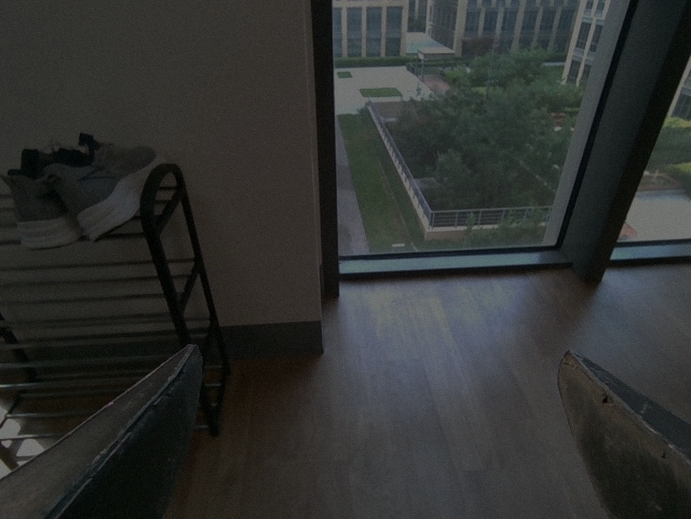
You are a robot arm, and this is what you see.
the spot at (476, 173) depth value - 1.28 metres
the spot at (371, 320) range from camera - 1.20 metres
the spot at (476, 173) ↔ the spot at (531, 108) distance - 0.22 metres
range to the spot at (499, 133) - 1.22 metres
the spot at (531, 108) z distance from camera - 1.18 metres
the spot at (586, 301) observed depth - 1.28 metres
